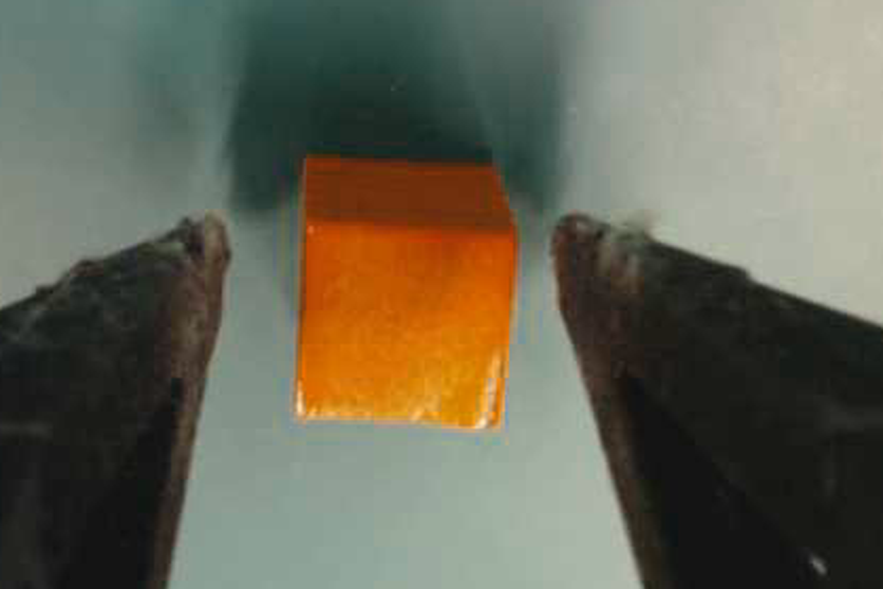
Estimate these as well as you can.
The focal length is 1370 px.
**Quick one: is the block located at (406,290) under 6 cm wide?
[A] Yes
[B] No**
A

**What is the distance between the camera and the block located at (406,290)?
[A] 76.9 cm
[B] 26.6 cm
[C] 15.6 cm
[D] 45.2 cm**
C

